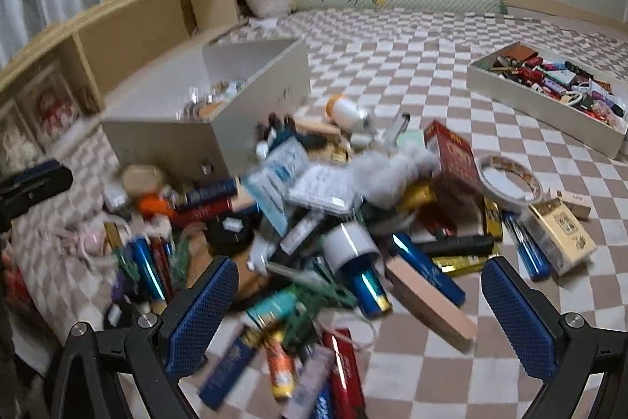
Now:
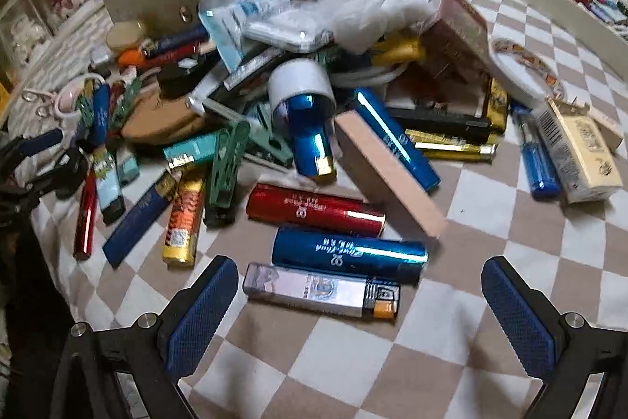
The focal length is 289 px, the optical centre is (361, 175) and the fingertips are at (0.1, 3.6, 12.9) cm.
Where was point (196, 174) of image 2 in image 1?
[279, 326]
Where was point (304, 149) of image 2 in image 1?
[365, 293]
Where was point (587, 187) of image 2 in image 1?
[570, 262]
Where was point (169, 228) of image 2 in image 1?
[271, 371]
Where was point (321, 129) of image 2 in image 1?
[371, 273]
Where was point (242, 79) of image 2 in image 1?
[298, 243]
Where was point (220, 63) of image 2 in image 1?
[264, 223]
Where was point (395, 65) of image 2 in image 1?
[413, 208]
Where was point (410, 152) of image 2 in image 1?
[441, 278]
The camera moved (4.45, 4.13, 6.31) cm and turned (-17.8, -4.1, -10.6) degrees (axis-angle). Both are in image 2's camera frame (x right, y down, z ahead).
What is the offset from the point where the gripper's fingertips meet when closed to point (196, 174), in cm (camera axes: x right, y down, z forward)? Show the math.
In image 1: (279, 326)
Lens distortion: significant, but it mostly cancels in the depth
Without the rotation = (279, 326) rotated by (17.8, 4.1, 10.6) degrees = (292, 210)
Disparity in x = 292 - 196 = 96 px
Pixels from centre = 292 - 361 = -69 px
Depth = (focal length · move right - pixels from centre · move ahead) / disparity = (289 · 4.45 - (-69) · 6.31) / 96 = (1286.05 - (-435.39)) / 96 = 1721.44 / 96 = 17.9 cm
Right of the camera ≈ -11.6 cm
Down from the camera ≈ 0.0 cm
Offset = (right, down, depth) - fingertips = (-11.6, 0.0, 17.9) - (0.1, 3.6, 12.9) = (-11.7, -3.6, 5.0) cm
Between the fingers? no
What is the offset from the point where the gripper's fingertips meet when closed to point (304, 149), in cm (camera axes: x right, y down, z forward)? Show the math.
In image 1: (365, 293)
Lens distortion: small
Without the rotation = (365, 293) rotated by (17.8, 4.1, 10.6) degrees = (372, 198)
Disparity in x = 372 - 304 = 68 px
Pixels from centre = 372 - 361 = 11 px
Depth = (focal length · move right - pixels from centre · move ahead) / disparity = (289 · 4.45 - 11 · 6.31) / 68 = (1286.05 - 69.41) / 68 = 1216.64 / 68 = 17.9 cm
Right of the camera = (x - centre x) · depth / focal length = (304 - 361) · 17.9 / 289 = -3.5 cm
Down from the camera = (y - centre y) · depth / focal length = (149 - 175) · 17.9 / 289 = -1.6 cm
Offset = (right, down, depth) - fingertips = (-3.5, -1.6, 17.9) - (0.1, 3.6, 12.9) = (-3.6, -5.2, 5.0) cm
Between the fingers? no
